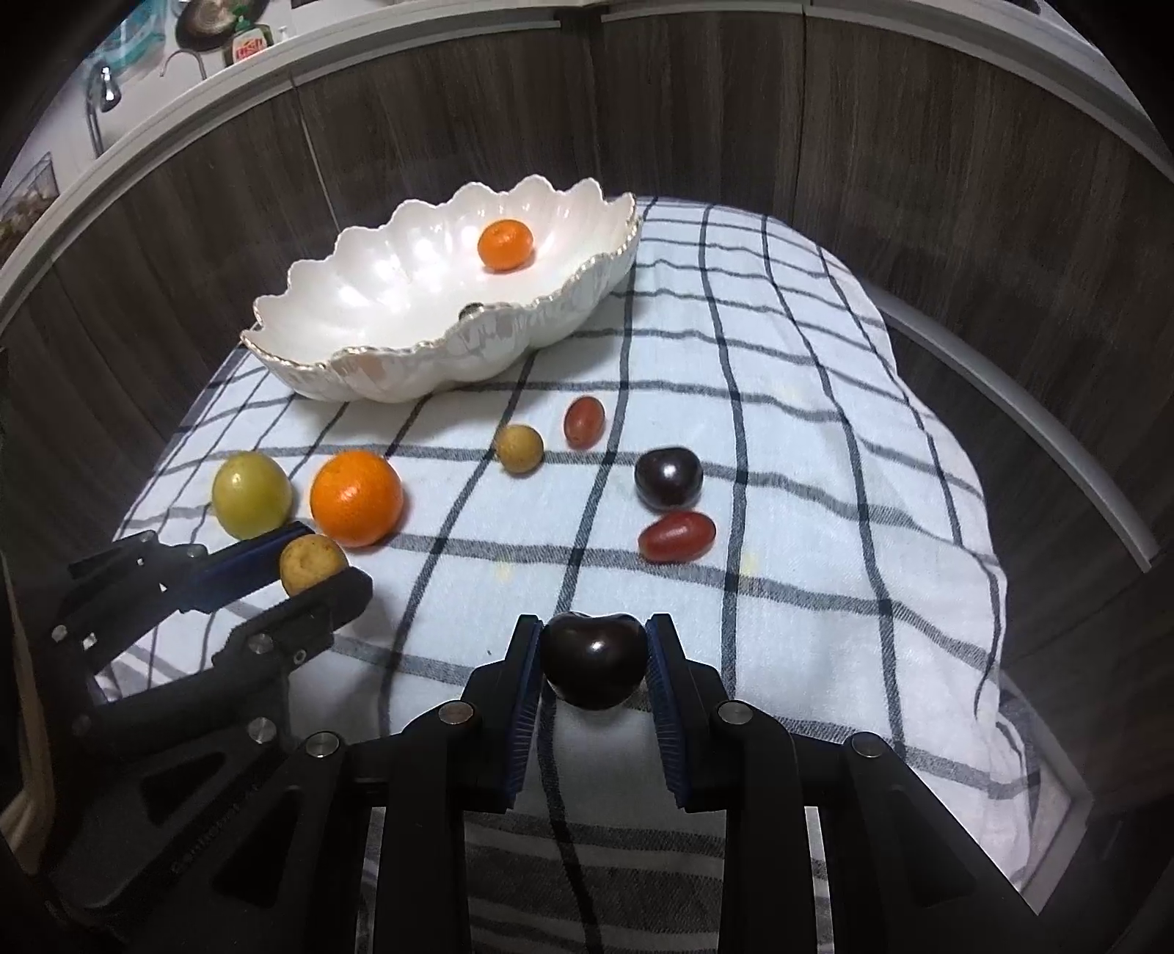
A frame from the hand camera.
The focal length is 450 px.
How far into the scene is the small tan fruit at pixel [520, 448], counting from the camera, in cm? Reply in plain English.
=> The z-distance from the camera to the small tan fruit at pixel [520, 448] is 19.9 centimeters.
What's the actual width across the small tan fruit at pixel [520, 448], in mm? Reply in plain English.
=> The breadth of the small tan fruit at pixel [520, 448] is about 23 millimeters.
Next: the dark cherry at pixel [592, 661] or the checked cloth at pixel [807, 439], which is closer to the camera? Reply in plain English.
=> In this photo, of the dark cherry at pixel [592, 661] and the checked cloth at pixel [807, 439], the one closer to the camera is the dark cherry.
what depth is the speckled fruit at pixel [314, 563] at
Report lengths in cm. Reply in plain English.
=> In camera coordinates, the speckled fruit at pixel [314, 563] has a depth of 12.6 centimeters.
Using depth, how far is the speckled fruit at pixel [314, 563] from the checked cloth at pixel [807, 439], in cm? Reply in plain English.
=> The segment joining the speckled fruit at pixel [314, 563] and the checked cloth at pixel [807, 439] has a length of 21.5 centimeters.
